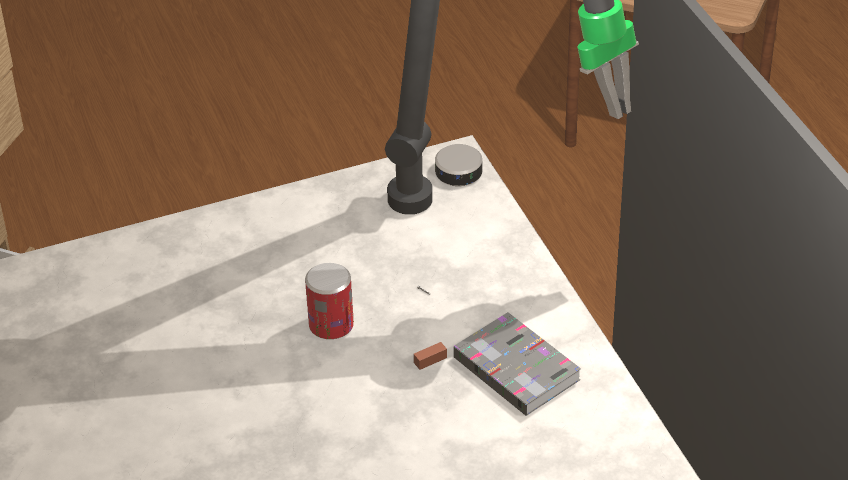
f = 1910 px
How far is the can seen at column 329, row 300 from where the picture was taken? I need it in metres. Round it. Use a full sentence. The range from the camera to the can seen at column 329, row 300 is 3.1 m.
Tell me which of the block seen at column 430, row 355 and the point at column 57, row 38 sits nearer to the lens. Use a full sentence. Weighing the block seen at column 430, row 355 against the point at column 57, row 38 for camera distance, the nearer is the block seen at column 430, row 355.
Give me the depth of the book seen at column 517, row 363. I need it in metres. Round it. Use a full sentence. The distance from the camera to the book seen at column 517, row 363 comes out to 3.0 m.
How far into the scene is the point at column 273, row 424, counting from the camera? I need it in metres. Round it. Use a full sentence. The z-distance from the camera to the point at column 273, row 424 is 3.0 m.
